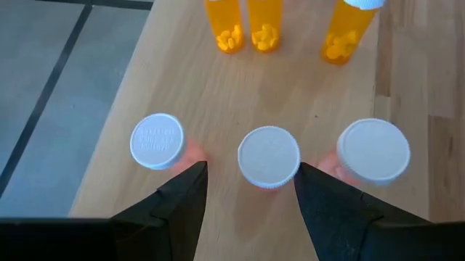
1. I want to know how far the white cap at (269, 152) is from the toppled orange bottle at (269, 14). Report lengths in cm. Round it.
10 cm.
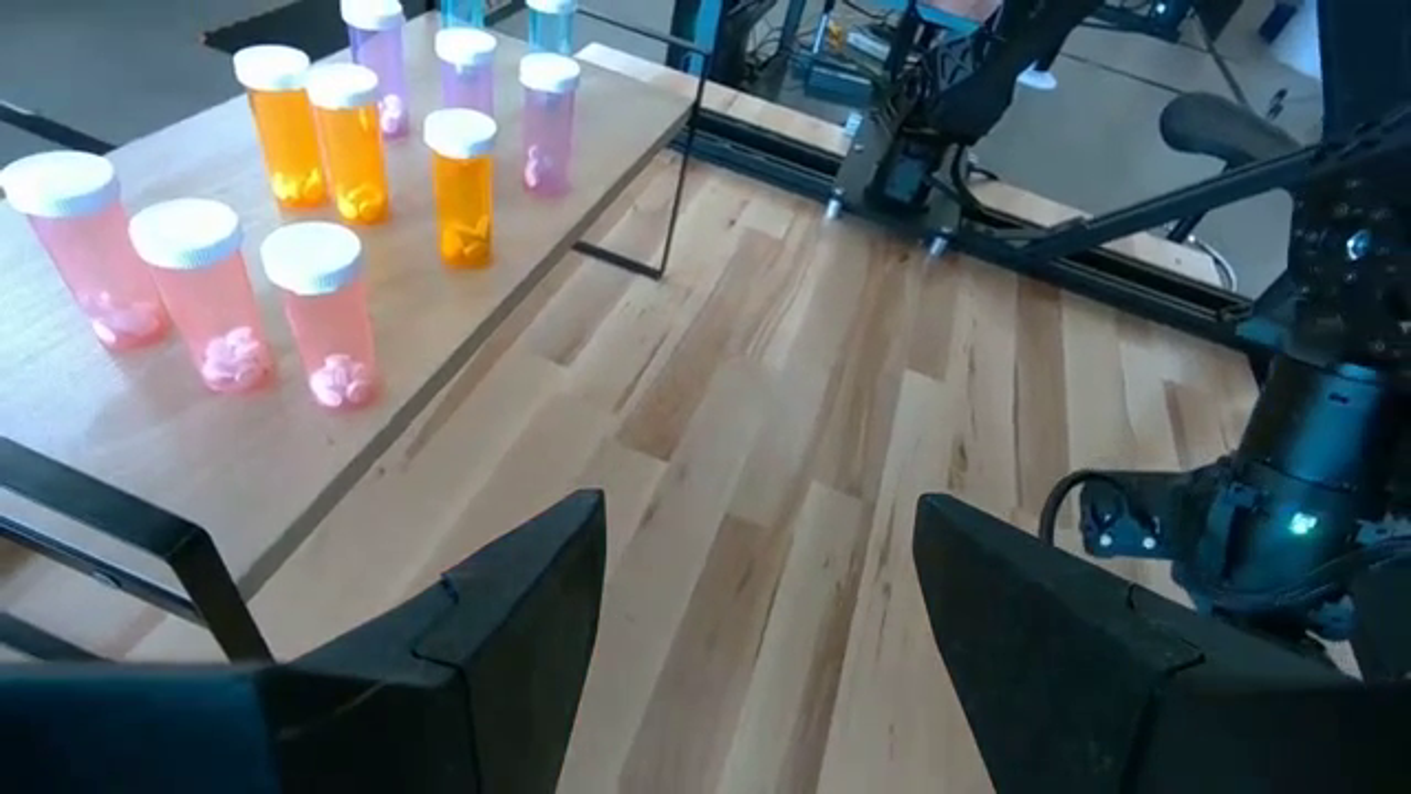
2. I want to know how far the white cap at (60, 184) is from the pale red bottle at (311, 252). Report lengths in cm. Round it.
8 cm.
